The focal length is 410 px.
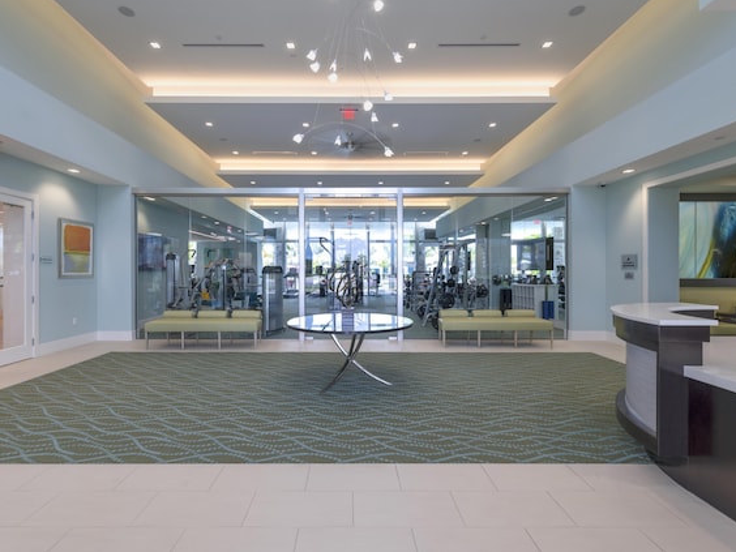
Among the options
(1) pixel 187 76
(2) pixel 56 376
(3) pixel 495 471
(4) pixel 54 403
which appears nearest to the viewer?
(3) pixel 495 471

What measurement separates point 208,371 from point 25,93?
4499 millimetres

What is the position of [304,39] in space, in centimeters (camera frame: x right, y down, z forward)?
(-99, -368, 630)

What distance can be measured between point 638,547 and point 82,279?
8922 mm

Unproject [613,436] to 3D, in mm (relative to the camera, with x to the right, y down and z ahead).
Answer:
(2081, 1361, 3520)

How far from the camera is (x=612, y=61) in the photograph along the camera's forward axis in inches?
281

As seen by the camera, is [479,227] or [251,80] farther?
[479,227]

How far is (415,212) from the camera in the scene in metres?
9.62

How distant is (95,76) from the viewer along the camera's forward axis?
6941 millimetres

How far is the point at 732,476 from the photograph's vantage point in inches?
92.9

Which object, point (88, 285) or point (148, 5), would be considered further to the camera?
point (88, 285)

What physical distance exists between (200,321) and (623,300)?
790 cm

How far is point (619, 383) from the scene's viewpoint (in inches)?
202

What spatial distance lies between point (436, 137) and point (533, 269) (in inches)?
157

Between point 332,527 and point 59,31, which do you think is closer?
point 332,527

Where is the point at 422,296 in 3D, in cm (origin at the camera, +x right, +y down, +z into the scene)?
(136, 53, 1035)

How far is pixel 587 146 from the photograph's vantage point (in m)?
7.70

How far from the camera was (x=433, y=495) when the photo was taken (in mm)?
2574

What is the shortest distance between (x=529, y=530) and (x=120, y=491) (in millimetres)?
2473

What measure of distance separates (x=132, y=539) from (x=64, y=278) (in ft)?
22.2

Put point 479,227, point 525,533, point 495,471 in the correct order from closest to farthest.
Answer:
point 525,533 → point 495,471 → point 479,227

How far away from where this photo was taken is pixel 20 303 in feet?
20.8

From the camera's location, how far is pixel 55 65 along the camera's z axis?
606 centimetres
